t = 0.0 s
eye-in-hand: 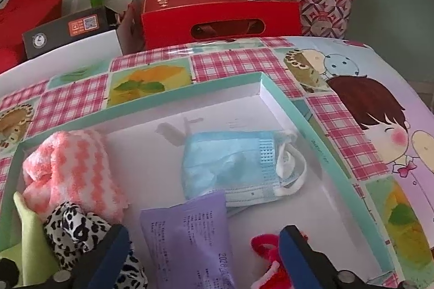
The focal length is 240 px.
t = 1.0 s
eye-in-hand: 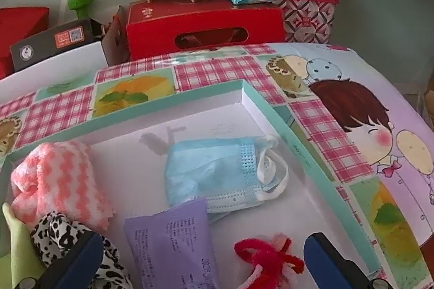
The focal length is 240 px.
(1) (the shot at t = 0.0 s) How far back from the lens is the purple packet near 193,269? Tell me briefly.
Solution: The purple packet near 193,269 sits about 142 mm away.
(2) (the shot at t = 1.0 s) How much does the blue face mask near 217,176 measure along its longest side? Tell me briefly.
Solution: Somewhere around 99 mm.
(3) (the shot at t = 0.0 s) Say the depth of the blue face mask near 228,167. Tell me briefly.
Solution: The depth is 177 mm.
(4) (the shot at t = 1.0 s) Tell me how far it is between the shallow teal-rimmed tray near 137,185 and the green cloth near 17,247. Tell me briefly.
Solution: Around 118 mm.
